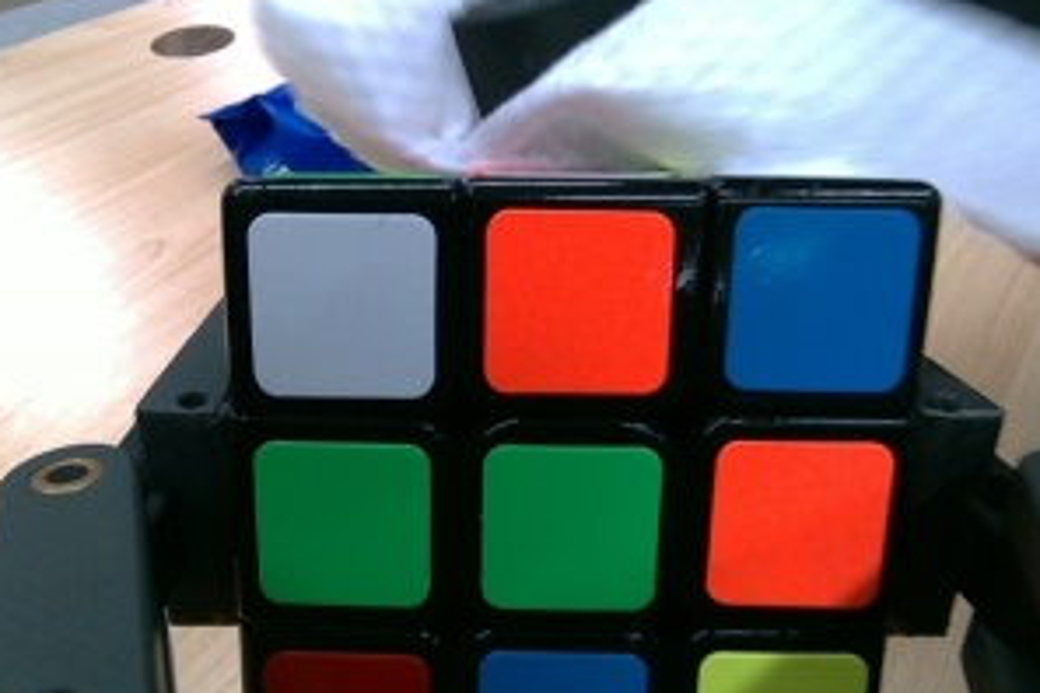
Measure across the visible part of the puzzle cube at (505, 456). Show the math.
Real span ≈ 6.3 cm
Edges: (229, 456), (908, 456)
Apparent span = 908 - 229 = 679 px
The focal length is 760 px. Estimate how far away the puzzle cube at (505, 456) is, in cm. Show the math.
Distance = focal length * real span / apparent span = 760 * 6.3 / 679 = 7.1 cm
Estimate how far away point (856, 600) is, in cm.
7.1
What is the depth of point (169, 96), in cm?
39.4
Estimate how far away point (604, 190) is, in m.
0.067
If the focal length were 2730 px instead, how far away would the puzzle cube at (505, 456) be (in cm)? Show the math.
Distance = focal length * real span / apparent span = 2730 * 6.3 / 679 = 25.3 cm
